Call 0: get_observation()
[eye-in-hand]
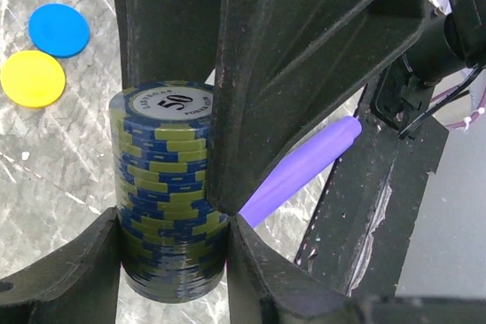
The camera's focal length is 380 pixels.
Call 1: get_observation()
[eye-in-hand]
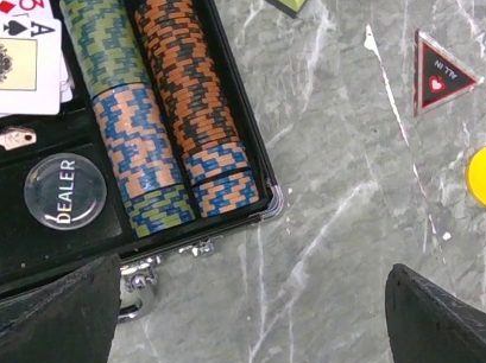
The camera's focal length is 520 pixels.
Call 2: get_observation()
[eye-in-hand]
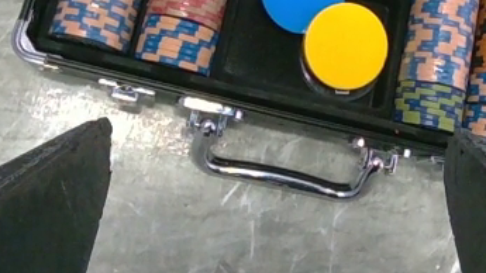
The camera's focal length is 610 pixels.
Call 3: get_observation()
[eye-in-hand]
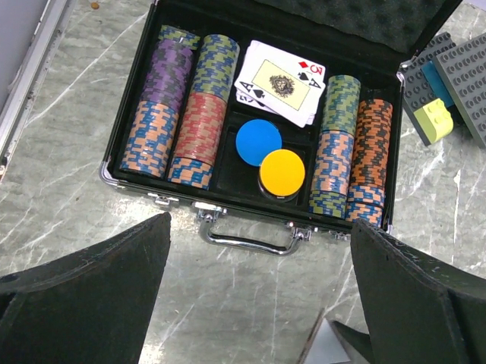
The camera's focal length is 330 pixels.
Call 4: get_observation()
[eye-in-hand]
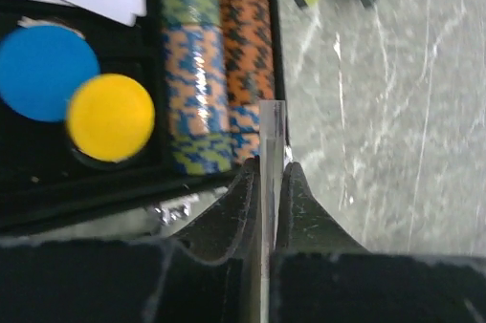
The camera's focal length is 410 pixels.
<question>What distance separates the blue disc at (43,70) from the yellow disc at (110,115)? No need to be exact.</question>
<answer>41 mm</answer>
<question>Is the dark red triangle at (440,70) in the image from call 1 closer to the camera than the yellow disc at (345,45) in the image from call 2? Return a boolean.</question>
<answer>False</answer>
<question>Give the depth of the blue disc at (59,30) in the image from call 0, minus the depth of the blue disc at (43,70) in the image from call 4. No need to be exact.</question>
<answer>123 mm</answer>
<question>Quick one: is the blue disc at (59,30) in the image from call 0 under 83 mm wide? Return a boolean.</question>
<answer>True</answer>
